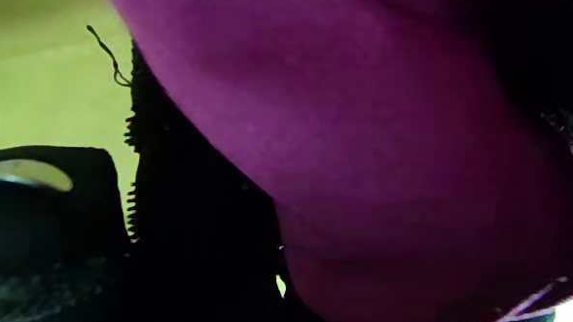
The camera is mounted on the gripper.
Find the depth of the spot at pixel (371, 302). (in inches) Around 3.3 in
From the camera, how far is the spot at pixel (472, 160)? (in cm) Around 7.5 cm
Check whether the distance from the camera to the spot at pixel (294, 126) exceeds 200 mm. No
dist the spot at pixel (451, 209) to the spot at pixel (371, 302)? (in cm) Around 2.0 cm
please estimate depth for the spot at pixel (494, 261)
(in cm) Around 8.0 cm
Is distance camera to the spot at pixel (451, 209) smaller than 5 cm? No
